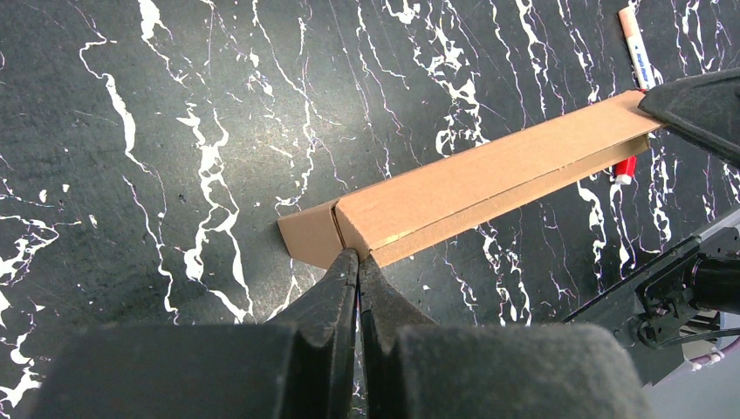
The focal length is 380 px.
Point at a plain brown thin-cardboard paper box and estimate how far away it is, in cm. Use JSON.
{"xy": [412, 209], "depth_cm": 14.8}
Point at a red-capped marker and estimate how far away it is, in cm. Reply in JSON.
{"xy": [625, 172], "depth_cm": 39.7}
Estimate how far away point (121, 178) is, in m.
0.233
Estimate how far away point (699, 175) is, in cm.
46.7
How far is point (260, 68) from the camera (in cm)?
26.6
